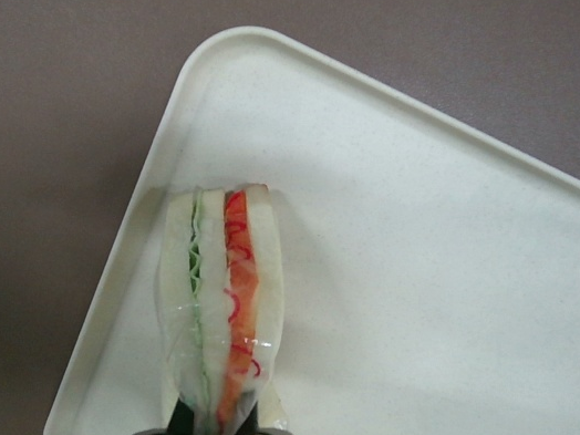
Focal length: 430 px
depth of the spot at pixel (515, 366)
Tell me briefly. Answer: 22.1 cm or so.
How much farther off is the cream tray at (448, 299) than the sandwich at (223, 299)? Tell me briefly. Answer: Around 6.8 cm deeper.
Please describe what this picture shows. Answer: A sandwich in clear wrapping is held at the tips of a dark gripper over a cream tray that rests on a brownish surface.
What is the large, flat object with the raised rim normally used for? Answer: Carrying or serving items
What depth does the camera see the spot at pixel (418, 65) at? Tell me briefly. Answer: I'd say 20.2 cm.
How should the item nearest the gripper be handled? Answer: It should be gripped gently so that its soft contents are not crushed.
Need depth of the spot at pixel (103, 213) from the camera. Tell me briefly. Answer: The camera is 21.9 cm from the spot at pixel (103, 213).
